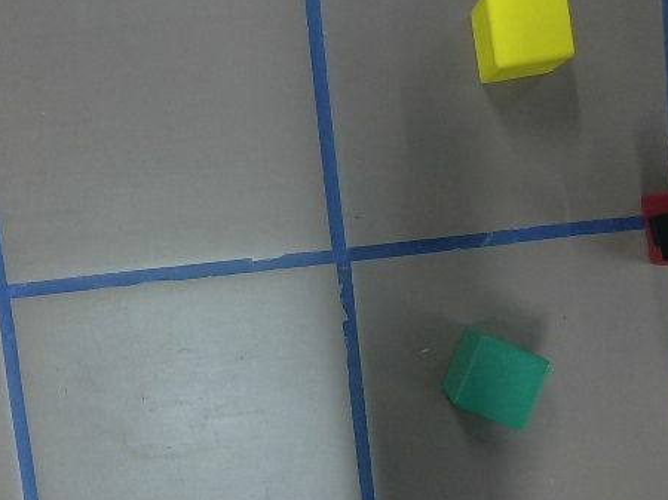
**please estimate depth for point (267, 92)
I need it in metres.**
Roughly 0.481 metres

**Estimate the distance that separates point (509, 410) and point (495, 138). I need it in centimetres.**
Roughly 18.6 centimetres

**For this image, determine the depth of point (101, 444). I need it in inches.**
Roughly 19.2 inches

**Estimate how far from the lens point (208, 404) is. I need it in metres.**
Roughly 0.488 metres

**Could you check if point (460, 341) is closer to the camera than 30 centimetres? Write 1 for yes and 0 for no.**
0

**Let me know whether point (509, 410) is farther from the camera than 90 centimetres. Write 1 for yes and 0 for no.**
0

